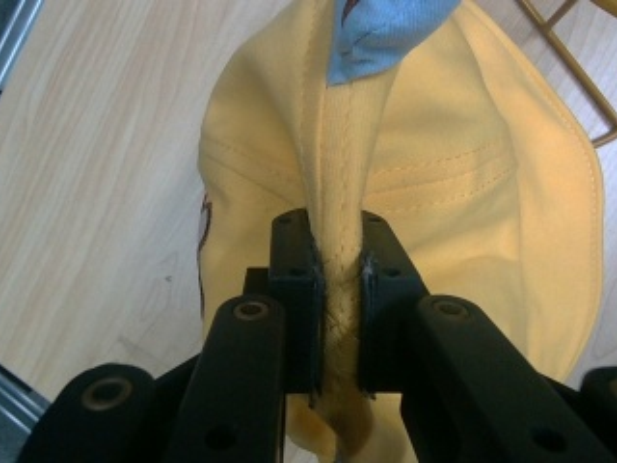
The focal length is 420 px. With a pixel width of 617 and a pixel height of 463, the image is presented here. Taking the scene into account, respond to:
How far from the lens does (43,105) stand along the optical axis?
323mm

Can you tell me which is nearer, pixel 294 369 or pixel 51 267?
pixel 294 369

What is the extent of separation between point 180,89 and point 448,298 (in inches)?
11.20

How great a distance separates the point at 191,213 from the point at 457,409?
27.5 centimetres

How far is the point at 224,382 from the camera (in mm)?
57

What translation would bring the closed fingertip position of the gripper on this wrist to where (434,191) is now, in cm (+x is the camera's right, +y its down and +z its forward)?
(4.0, -2.1, 3.5)

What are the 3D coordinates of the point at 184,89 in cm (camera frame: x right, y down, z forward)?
(-9.3, -10.5, 30.6)

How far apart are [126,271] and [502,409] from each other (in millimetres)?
311

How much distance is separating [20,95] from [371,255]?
1.190 feet

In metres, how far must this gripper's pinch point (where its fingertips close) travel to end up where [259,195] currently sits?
0.047

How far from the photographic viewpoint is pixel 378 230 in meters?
0.100

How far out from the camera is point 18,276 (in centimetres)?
33.1

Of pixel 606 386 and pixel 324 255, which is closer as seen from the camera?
pixel 606 386

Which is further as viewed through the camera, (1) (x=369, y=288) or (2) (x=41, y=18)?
(2) (x=41, y=18)

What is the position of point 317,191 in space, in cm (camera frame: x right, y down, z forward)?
(0.2, -0.9, 9.1)

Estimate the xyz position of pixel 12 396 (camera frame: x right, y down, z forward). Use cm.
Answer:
(-76.1, 42.4, 103.0)

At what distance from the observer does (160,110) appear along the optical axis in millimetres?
309

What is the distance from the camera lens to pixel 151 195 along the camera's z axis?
0.312 m

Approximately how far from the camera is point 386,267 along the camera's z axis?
0.083 metres

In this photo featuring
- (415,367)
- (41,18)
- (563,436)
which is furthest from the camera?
(41,18)

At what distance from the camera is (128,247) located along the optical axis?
0.316 m

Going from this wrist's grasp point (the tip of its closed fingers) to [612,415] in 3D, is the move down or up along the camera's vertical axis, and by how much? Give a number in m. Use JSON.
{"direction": "down", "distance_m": 0.017}

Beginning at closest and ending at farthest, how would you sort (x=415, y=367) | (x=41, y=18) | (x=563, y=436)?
(x=563, y=436), (x=415, y=367), (x=41, y=18)

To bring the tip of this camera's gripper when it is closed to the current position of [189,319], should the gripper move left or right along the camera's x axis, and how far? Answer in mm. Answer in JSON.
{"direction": "left", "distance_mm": 93}

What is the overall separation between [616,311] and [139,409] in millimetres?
305

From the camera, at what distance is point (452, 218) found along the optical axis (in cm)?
15.4

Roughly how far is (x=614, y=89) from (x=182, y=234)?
300mm
